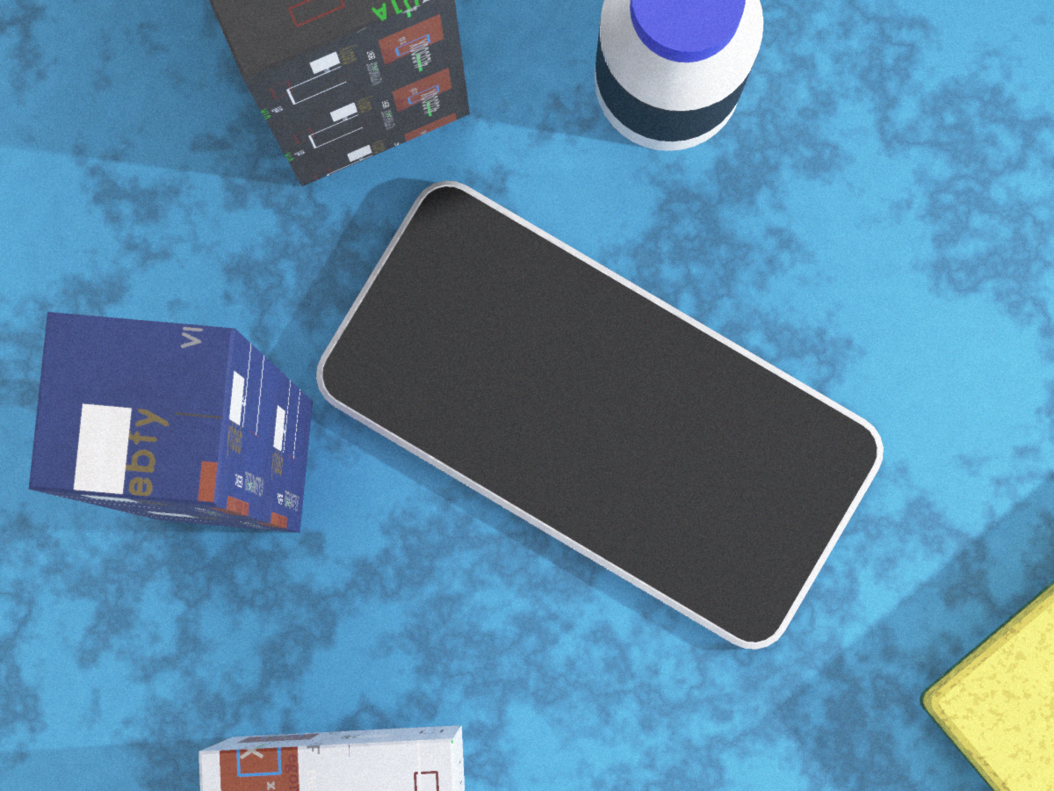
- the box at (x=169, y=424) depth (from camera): 54.3 cm.
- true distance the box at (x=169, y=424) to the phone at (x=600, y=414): 21.1 cm.
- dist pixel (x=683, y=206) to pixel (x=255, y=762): 21.4 cm.
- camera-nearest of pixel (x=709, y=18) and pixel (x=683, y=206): Pixel (x=709, y=18).
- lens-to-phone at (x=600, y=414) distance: 72.9 cm.
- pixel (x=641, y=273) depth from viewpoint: 74.1 cm.
